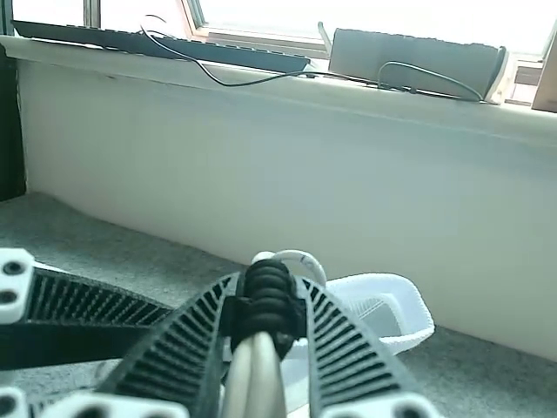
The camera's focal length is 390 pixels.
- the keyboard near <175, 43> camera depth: 461mm.
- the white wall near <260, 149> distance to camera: 498mm.
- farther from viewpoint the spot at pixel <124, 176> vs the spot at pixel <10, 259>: The spot at pixel <124, 176>.
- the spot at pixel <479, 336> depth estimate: 475mm.
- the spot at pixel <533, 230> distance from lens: 419mm.
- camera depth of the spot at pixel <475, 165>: 419mm.
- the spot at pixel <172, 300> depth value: 463mm.
